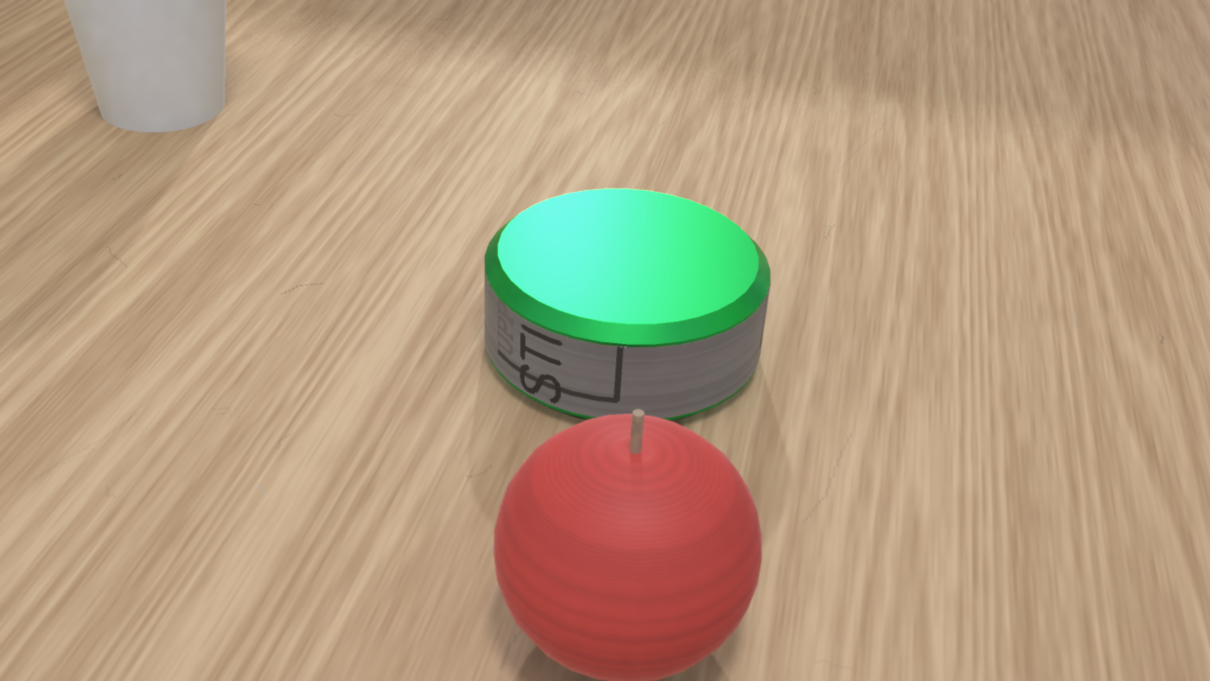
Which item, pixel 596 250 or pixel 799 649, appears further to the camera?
pixel 596 250

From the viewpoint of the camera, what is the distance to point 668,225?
15.99 inches

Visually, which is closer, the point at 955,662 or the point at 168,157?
the point at 955,662

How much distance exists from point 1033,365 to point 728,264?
0.106 meters

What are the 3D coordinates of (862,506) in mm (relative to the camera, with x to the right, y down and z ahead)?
(69, 45, 357)

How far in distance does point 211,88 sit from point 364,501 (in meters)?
0.240

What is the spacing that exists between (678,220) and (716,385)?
0.193 ft

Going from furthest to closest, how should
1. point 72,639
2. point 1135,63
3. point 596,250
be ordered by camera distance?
point 1135,63 > point 596,250 > point 72,639

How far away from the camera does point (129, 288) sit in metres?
0.426

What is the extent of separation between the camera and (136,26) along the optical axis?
48.6 centimetres

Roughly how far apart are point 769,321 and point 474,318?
0.310ft

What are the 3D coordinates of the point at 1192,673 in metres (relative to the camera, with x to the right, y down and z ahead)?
(0.139, 0.079, 0.314)

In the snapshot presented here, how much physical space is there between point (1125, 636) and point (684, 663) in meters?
0.116

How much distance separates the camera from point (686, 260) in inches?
15.35

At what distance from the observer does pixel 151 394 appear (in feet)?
1.252

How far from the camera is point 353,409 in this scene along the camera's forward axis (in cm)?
38.1

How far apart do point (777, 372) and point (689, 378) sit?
0.045 meters

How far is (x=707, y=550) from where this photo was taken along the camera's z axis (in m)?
0.275

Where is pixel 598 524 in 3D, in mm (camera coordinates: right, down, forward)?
(-1, 38, 273)

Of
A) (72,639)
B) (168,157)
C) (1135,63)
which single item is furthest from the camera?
(1135,63)

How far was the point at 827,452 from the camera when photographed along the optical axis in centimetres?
37.6

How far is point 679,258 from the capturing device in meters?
0.391
